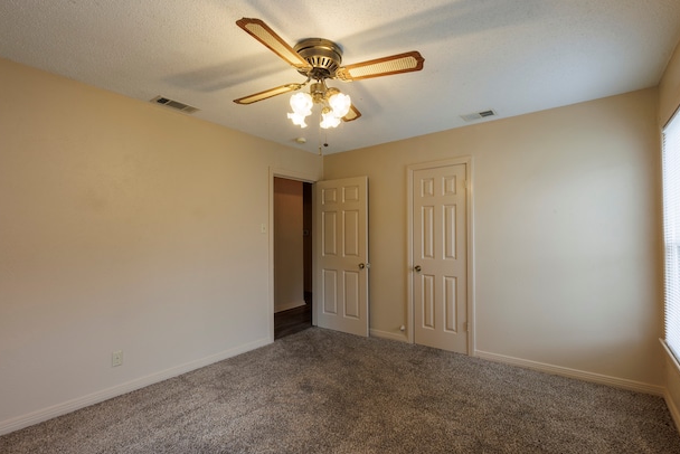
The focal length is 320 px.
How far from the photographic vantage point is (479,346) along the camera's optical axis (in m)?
3.29

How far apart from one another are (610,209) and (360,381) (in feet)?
8.43

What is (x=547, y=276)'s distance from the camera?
116 inches

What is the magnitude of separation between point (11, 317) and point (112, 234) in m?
0.79

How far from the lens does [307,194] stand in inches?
271

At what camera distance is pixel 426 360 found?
323 cm

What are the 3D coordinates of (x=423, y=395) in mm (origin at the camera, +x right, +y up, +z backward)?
(668, -1344, -2545)

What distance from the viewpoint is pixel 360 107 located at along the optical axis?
2.92 m

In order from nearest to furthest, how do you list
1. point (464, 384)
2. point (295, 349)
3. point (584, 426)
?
point (584, 426), point (464, 384), point (295, 349)

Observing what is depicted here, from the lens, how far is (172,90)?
260cm

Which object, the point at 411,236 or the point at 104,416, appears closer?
the point at 104,416

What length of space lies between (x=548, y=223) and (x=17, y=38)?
410 centimetres

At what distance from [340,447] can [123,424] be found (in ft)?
4.95

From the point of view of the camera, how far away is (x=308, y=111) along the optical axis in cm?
185

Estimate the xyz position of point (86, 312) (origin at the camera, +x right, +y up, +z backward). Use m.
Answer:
(-1.93, -0.65, -2.48)

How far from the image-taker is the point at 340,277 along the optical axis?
429 cm

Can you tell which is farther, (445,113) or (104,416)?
(445,113)

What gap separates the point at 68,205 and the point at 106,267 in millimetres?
538

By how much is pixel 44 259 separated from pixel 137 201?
0.74 meters

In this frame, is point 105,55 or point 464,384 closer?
point 105,55

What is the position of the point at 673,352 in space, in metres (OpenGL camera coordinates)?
(2.29, -0.86, -2.16)

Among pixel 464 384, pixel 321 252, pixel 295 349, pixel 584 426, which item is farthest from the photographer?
pixel 321 252

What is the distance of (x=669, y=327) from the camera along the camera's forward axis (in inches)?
90.2
